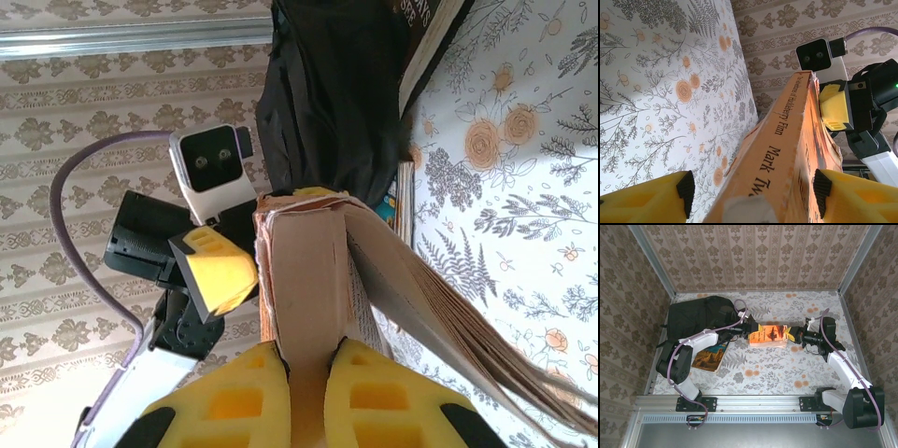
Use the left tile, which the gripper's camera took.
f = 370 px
The camera is separated from the spot at pixel 101,275 by 30 inches.
Between the dark-covered book seen at 429,38 and the spot at pixel 413,305, the nearer to the camera turns out to be the spot at pixel 413,305.
The spot at pixel 168,155 has a depth from the camera of 32 inches.
The depth of the spot at pixel 78,217 is 30 inches.
